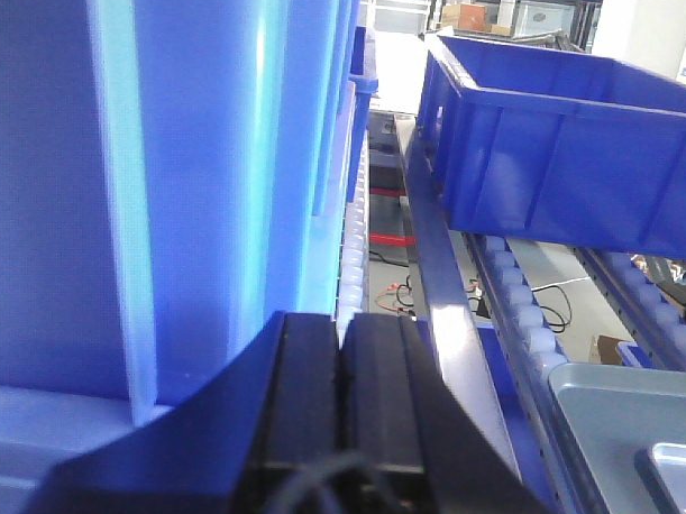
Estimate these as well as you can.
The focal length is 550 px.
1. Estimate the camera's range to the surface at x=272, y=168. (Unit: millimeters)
approximately 165 mm
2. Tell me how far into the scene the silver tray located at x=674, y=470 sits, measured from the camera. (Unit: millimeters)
approximately 359 mm
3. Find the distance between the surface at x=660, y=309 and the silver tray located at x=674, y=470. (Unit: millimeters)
approximately 299 mm
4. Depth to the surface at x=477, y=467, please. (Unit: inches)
approximately 2.8 in
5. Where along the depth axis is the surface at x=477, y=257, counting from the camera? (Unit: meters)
approximately 0.668 m
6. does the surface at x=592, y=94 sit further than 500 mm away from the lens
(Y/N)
Y
